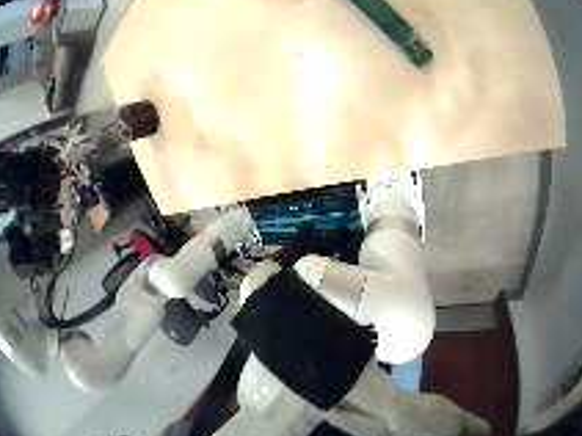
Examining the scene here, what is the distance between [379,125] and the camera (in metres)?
0.324

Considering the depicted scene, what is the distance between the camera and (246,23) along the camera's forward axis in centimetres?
30.2

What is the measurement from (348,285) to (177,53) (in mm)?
623

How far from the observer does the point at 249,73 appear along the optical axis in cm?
36.0

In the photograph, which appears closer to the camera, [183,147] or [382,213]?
[382,213]

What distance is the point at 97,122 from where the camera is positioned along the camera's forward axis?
41.6cm

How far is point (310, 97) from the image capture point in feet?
1.133

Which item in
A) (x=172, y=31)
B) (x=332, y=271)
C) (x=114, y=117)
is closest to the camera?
(x=332, y=271)

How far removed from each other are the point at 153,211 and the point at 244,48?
2.538m

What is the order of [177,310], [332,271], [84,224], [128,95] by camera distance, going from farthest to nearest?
[84,224] → [177,310] → [128,95] → [332,271]

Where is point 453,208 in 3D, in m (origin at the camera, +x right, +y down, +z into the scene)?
(0.873, -0.037, 0.954)

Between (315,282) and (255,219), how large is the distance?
17.36 inches

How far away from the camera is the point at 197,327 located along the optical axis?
1.379 meters

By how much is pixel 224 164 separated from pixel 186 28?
0.369 meters

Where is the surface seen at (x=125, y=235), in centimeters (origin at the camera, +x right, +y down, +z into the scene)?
(-210.2, 26.7, 218.4)

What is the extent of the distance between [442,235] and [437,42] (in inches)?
44.21

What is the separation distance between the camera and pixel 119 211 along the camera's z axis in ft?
6.947

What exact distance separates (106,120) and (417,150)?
78.7 cm

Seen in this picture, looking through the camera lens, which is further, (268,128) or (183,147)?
(183,147)

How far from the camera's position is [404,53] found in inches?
9.61

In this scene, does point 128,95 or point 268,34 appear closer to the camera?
point 268,34

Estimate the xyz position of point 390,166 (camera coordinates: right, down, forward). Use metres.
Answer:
(0.181, -0.090, 0.352)

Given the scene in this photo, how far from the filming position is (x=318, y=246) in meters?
0.562
